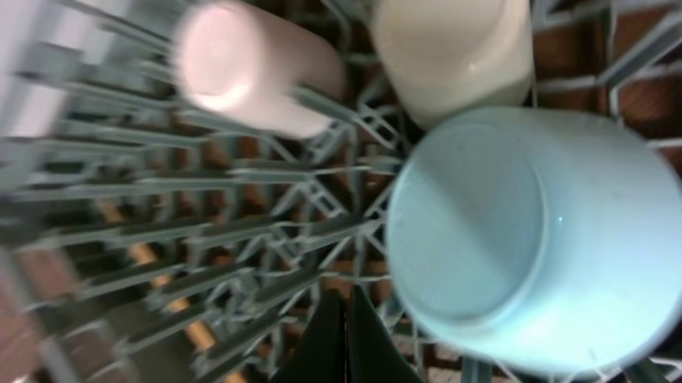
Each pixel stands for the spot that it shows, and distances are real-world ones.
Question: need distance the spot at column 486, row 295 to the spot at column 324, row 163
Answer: About 15.9cm.

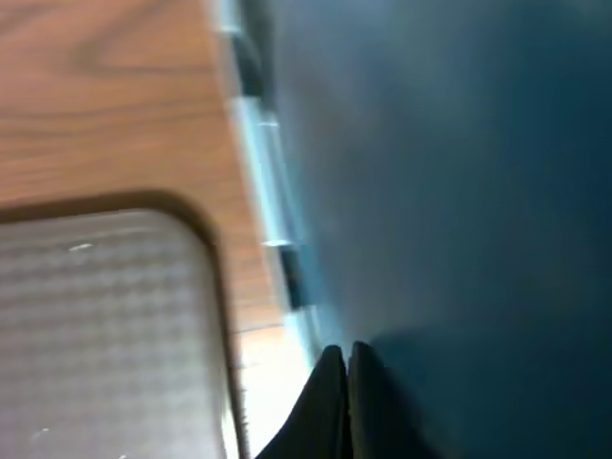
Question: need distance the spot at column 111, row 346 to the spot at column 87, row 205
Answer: About 9.9cm.

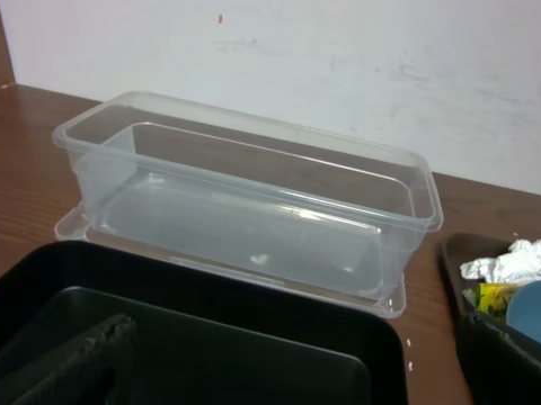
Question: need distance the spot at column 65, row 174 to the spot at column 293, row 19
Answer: About 36.6cm.

